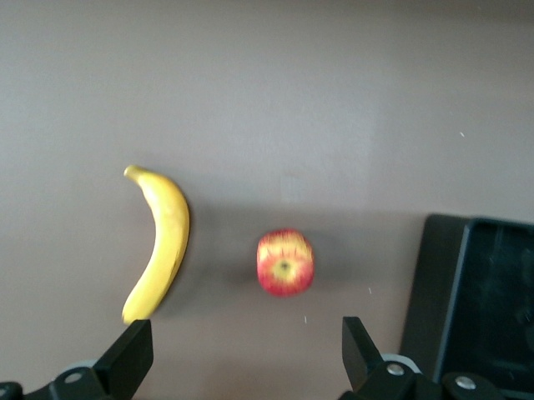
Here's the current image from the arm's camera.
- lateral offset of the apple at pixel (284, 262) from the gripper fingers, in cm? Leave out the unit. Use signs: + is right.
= 2.6
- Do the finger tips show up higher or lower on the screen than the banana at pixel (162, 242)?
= lower
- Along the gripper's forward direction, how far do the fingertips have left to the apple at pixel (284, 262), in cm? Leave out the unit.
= 17.9
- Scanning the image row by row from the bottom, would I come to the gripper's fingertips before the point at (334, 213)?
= yes
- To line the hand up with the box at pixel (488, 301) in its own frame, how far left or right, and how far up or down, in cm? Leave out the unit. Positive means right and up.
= 28.6, -8.2
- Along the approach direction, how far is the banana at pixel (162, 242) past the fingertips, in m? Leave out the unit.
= 0.207
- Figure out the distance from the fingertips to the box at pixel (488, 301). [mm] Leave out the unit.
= 378
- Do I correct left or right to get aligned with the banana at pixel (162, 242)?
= left
